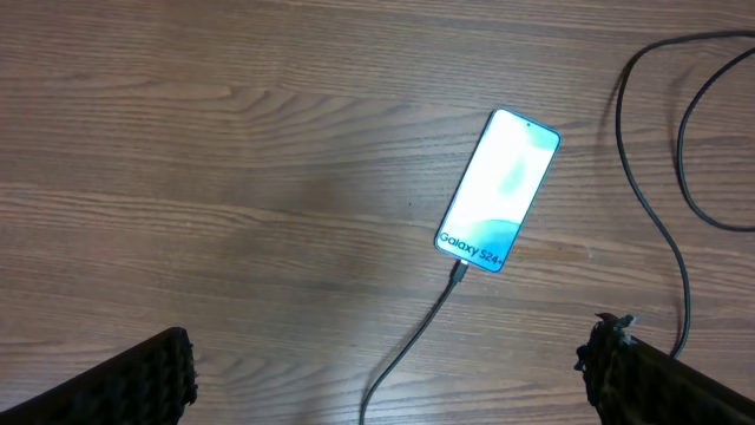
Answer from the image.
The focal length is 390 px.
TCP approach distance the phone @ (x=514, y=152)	0.306 m
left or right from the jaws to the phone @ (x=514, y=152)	right
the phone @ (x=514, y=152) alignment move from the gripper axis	0.139 m right and 0.044 m down
